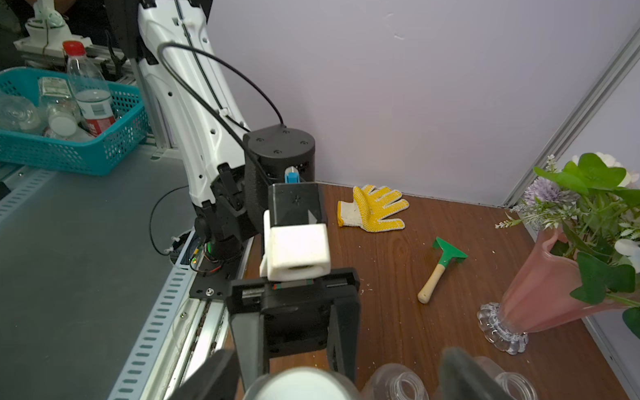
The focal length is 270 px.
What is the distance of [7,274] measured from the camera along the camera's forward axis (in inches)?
18.93

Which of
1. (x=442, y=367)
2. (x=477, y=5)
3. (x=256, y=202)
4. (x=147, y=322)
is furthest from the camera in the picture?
(x=477, y=5)

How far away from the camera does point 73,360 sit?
40.4 centimetres

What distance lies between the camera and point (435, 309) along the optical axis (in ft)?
1.756

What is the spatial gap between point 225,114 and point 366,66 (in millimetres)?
381

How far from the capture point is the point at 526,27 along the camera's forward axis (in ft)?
1.782

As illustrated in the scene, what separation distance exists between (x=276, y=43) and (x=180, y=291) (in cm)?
50.0

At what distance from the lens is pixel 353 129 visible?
0.693 meters

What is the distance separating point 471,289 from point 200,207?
562 mm

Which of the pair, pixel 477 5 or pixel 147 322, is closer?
pixel 147 322

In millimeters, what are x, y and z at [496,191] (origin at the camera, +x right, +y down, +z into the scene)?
(510, -22, 778)

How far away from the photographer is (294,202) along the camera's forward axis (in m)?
0.169

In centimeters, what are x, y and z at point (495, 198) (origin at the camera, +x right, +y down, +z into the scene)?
(51.5, -0.4, 79.1)

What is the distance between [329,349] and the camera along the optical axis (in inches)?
8.27

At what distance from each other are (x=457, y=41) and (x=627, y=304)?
1.641 feet

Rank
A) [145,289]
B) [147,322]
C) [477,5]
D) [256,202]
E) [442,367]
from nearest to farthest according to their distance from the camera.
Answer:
[442,367] < [256,202] < [147,322] < [145,289] < [477,5]

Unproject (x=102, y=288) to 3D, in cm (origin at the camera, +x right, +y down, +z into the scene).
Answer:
(-37.8, 14.5, 48.4)

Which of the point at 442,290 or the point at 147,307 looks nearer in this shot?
the point at 147,307

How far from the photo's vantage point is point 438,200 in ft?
2.603

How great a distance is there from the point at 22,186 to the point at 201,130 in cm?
57.7

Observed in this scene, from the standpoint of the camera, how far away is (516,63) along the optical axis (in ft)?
1.909

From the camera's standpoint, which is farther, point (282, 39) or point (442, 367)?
point (282, 39)

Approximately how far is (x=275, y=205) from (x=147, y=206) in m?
0.590
